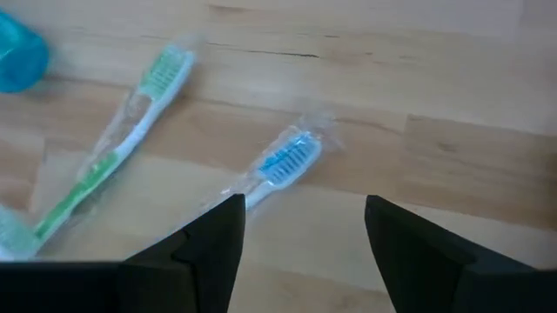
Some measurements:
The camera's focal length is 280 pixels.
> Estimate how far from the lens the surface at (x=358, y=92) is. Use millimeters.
Somewhere near 140 millimeters.
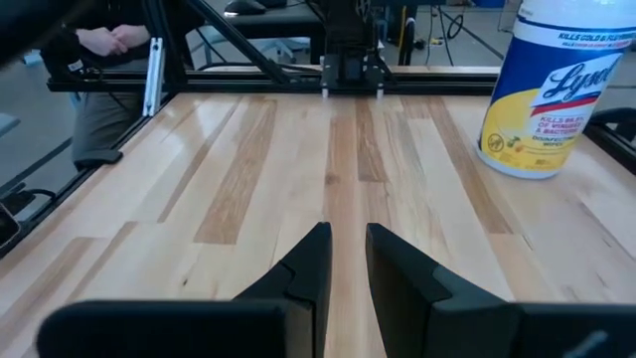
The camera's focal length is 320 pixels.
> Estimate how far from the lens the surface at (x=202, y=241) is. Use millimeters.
Somewhere near 340 millimeters.
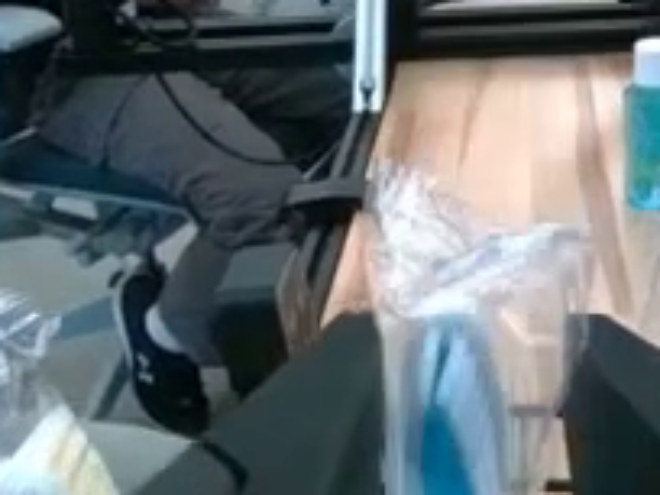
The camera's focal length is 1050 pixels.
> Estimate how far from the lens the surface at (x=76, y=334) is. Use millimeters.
Somewhere near 1997 millimeters.
